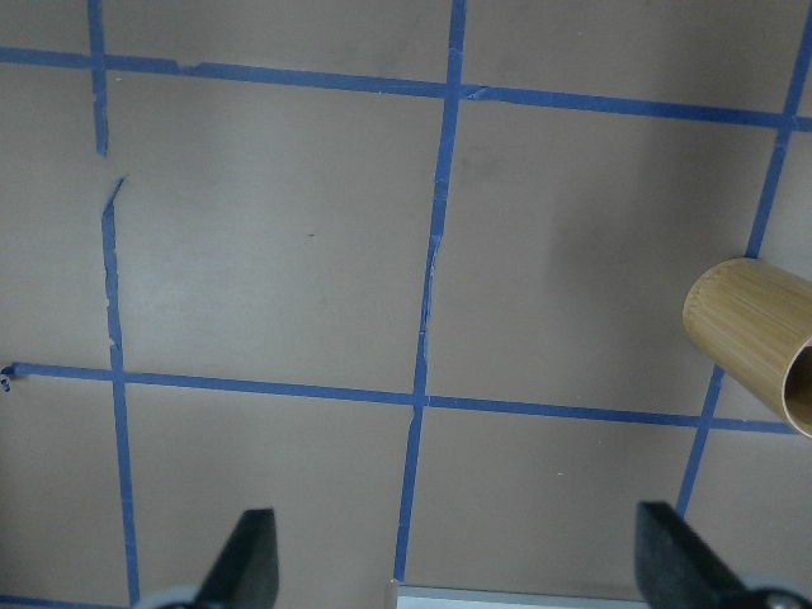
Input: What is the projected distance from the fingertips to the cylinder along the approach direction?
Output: about 23.2 centimetres
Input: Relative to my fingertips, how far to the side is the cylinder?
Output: 21.0 centimetres to the right
